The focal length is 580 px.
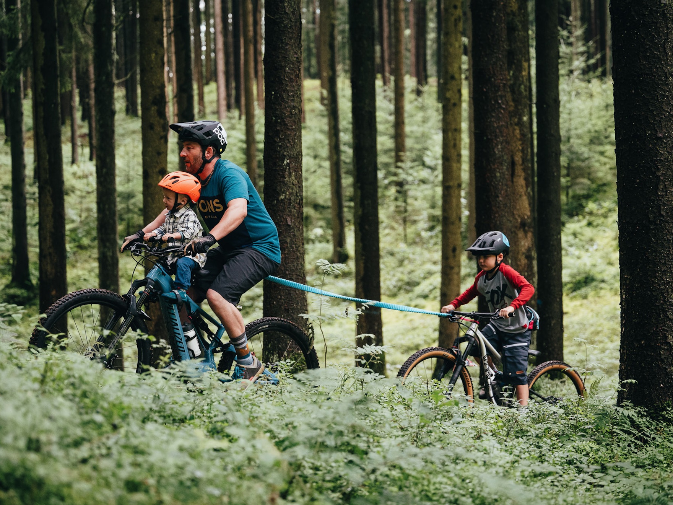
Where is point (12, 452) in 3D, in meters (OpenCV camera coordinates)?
(-1.13, 0.70, 2.04)

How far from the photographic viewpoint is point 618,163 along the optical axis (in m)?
5.45

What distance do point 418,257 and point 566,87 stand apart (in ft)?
26.0

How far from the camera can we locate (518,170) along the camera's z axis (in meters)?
7.80

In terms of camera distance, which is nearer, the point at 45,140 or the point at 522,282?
the point at 522,282

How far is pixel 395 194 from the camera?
2426 cm

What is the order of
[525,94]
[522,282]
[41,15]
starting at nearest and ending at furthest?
1. [522,282]
2. [525,94]
3. [41,15]

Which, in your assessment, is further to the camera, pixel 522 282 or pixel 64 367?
pixel 522 282

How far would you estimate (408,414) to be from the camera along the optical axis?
159 inches

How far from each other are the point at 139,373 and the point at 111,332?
58.9 inches

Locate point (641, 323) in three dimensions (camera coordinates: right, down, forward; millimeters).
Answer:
(2787, 648, 5222)

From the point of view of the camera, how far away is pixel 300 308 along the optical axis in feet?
22.2

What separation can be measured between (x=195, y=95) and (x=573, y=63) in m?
28.4

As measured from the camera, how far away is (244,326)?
522cm

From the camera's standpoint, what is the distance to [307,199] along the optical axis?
24254 mm

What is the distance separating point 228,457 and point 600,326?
498 inches

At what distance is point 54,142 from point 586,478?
1003 cm

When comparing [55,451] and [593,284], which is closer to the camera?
[55,451]

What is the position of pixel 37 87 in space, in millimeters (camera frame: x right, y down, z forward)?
(-5281, -2924, 10353)

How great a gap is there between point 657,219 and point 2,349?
514 cm

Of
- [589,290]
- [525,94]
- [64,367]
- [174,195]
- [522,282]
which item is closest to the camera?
[64,367]

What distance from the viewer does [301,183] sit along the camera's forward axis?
21.8 feet

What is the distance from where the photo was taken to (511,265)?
8194 millimetres
